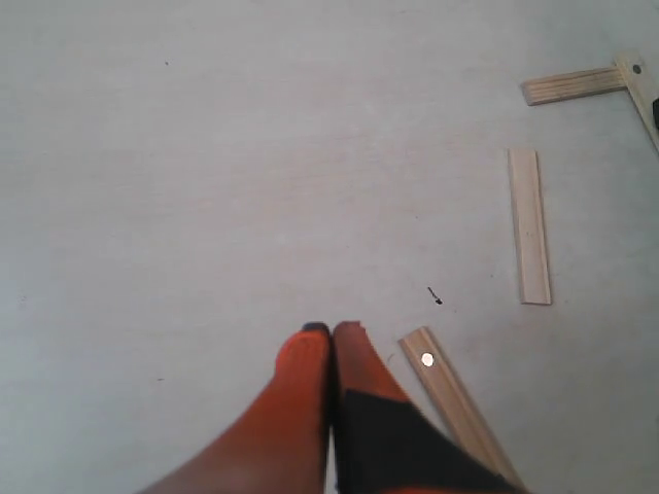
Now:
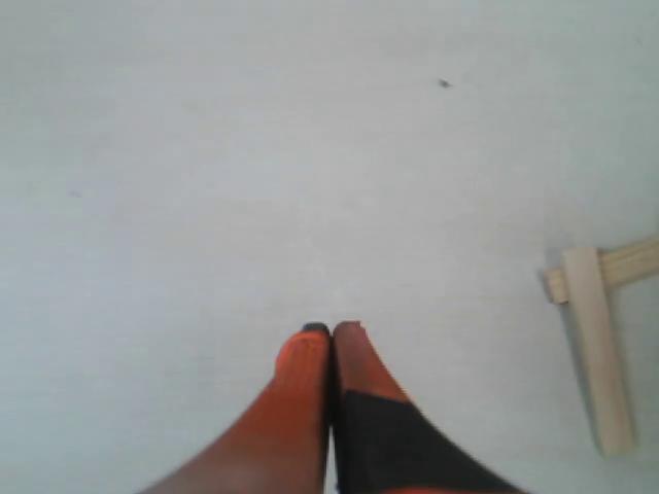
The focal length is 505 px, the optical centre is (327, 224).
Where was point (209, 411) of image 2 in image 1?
[313, 222]
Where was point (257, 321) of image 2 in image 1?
[338, 155]
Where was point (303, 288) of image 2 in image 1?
[368, 129]
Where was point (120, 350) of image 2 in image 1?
[235, 182]
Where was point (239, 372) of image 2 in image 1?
[331, 192]
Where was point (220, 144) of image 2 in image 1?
[287, 29]
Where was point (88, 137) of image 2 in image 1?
[182, 26]
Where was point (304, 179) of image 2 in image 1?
[354, 52]
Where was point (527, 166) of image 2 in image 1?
[512, 37]
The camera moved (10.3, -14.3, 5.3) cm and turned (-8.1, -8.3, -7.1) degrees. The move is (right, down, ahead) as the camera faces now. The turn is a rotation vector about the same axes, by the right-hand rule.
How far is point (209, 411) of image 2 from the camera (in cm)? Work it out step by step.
Same point in image 1: (313, 222)
Lens distortion: small
Corrected for the turn = (313, 222) rotated by (8.1, 8.3, 7.1) degrees = (391, 153)
Shift in y = 153 - 411 = -258 px
Pixels from centre = 153 - 224 = -71 px
Depth = (focal length * move down - pixels from centre * move ahead) / shift = (505 * (-14.3) - (-71) * 5.3) / (-258) = (-7221.5 - (-376.3)) / (-258) = -6845.2 / (-258) = 26.5 cm
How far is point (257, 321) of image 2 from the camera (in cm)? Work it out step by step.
Same point in image 1: (338, 155)
Lens distortion: small
Corrected for the turn = (338, 155) rotated by (8.1, 8.3, 7.1) degrees = (427, 85)
Shift in y = 85 - 321 = -236 px
Pixels from centre = 85 - 224 = -139 px
Depth = (focal length * move down - pixels from centre * move ahead) / shift = (505 * (-14.3) - (-139) * 5.3) / (-236) = (-7221.5 - (-736.7)) / (-236) = -6484.8 / (-236) = 27.5 cm
